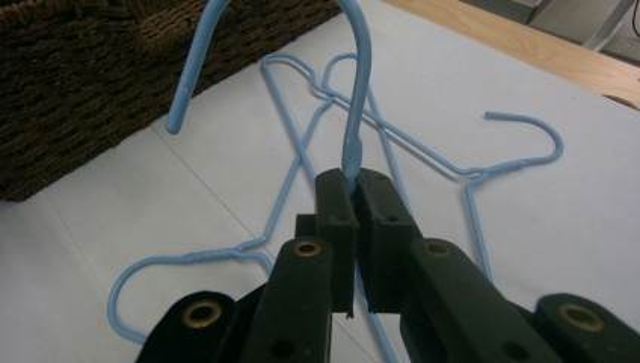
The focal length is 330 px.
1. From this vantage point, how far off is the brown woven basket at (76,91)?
I'd estimate 23.5 cm.
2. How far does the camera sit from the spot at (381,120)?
About 27.4 cm from the camera.
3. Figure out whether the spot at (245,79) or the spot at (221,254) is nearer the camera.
The spot at (221,254) is closest.
